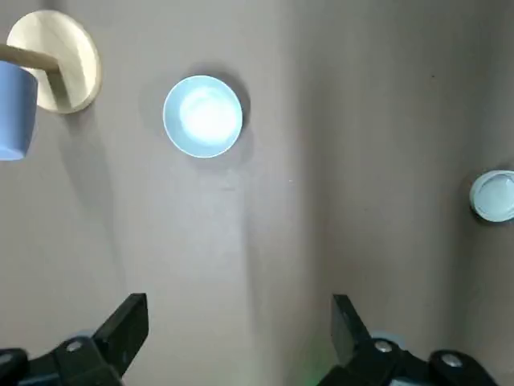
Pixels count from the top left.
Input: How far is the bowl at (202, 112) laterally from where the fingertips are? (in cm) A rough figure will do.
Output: 9 centimetres to the left.
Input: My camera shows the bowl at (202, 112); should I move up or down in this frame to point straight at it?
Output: Up.
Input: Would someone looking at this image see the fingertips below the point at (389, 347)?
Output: No.
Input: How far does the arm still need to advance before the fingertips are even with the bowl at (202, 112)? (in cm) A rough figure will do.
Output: ~37 centimetres.
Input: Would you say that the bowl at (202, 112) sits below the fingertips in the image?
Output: No.
